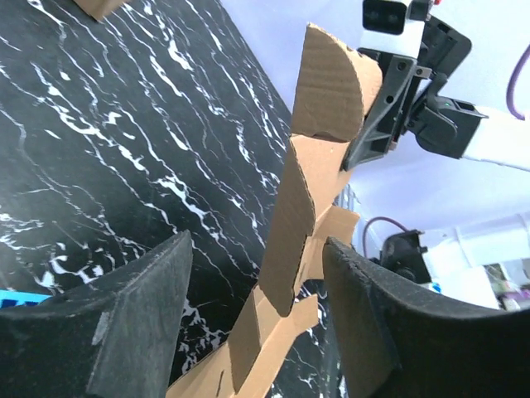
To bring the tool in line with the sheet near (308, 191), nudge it right.
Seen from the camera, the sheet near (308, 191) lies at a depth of 0.140 meters.
